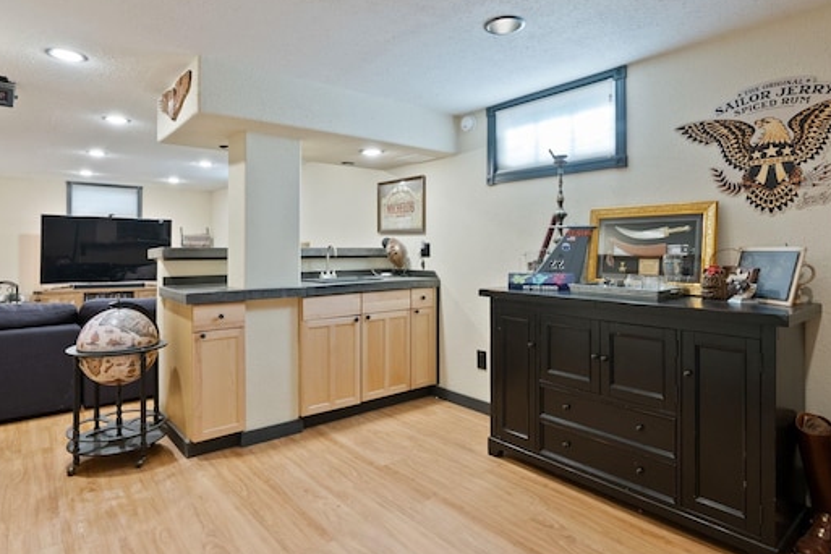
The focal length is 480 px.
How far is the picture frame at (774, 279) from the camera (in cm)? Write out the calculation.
Edges: (736, 265), (802, 265)
Real span: about 29.7 cm
Apparent span = 802 - 736 = 66 px
Depth = focal length * real span / apparent span = 480 * 29.7 / 66 = 216.0 cm
